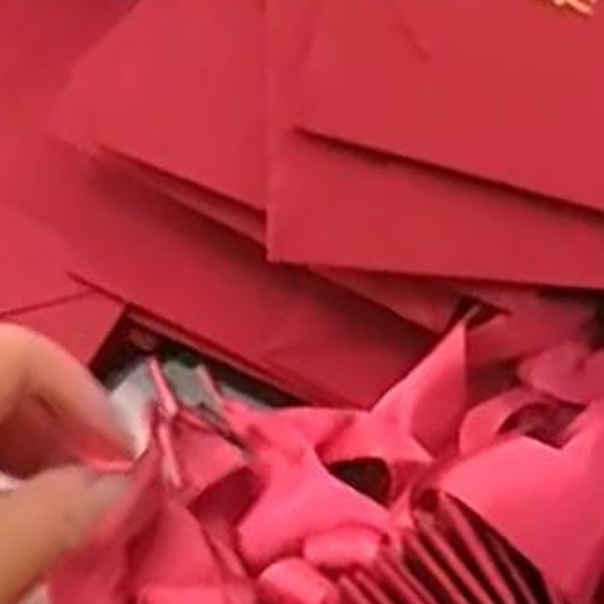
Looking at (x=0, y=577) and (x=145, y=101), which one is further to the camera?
(x=145, y=101)

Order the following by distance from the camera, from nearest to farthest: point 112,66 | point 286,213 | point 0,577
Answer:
point 0,577 < point 286,213 < point 112,66

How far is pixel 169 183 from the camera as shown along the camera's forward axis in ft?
1.330

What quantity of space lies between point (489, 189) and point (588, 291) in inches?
1.79

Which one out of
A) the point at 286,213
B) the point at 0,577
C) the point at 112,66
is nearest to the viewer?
the point at 0,577

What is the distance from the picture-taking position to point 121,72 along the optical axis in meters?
0.427

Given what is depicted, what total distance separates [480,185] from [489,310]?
1.41 inches

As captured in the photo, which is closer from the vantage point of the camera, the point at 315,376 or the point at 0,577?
the point at 0,577

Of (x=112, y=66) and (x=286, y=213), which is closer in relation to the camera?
(x=286, y=213)

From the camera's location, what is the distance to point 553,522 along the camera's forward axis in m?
0.268

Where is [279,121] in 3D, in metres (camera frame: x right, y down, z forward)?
(-0.007, -0.053, 0.395)

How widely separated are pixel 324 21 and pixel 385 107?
0.124 feet

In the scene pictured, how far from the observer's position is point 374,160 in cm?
39.3

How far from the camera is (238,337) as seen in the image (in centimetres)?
41.5

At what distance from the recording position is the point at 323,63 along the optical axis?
1.309 ft

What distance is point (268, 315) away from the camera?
0.415 m

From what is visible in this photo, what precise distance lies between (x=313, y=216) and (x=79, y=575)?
0.136 meters

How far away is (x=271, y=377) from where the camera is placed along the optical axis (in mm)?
414

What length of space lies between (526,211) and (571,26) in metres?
0.069

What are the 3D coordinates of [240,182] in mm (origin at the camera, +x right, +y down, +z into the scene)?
(-18, -35, 395)

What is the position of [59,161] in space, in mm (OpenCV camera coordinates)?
(-81, -47, 448)

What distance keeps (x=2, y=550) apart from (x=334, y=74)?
0.178 meters

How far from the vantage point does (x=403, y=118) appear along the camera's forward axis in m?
0.388
